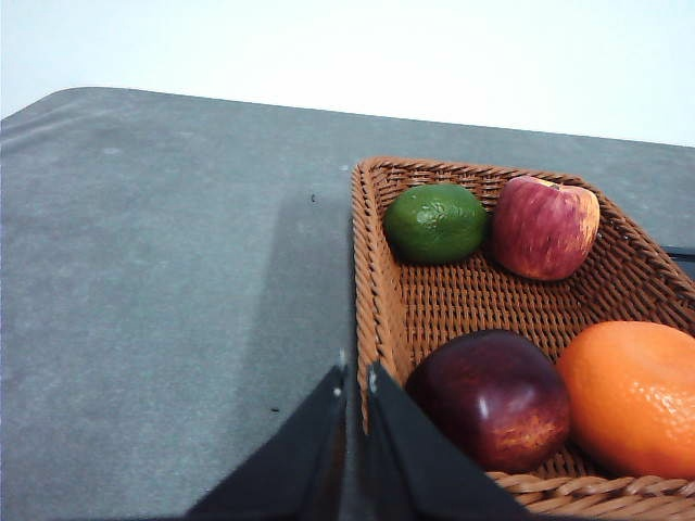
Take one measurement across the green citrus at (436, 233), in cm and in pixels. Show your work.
True size ≈ 5.8 cm
Edges: (433, 184), (438, 264)
Size in the image = √((438 − 433)² + (264 − 184)²) = 80 px
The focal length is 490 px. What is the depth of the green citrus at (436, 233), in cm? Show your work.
Distance = focal length × true size ÷ size in the image = 490 × 5.8 ÷ 80 = 35.5 cm
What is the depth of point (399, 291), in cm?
33.4
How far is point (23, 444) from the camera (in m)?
0.23
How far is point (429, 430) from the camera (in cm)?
9.2
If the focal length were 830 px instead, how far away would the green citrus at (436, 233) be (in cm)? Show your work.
Distance = focal length × true size ÷ size in the image = 830 × 5.8 ÷ 80 = 60.2 cm
